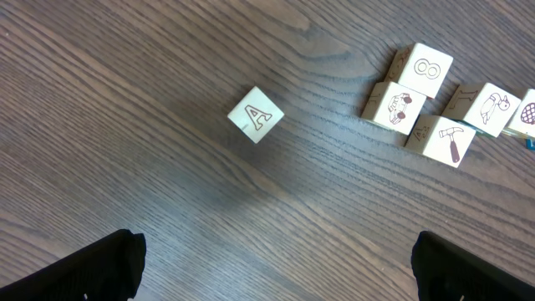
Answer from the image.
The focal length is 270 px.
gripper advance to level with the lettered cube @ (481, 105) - 0.118 m
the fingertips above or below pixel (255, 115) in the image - below
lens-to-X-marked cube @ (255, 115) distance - 0.195 m
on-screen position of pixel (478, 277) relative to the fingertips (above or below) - below
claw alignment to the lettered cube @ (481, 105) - right 0.155 m; up 0.016 m
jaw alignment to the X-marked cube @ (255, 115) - left 0.009 m; up 0.009 m
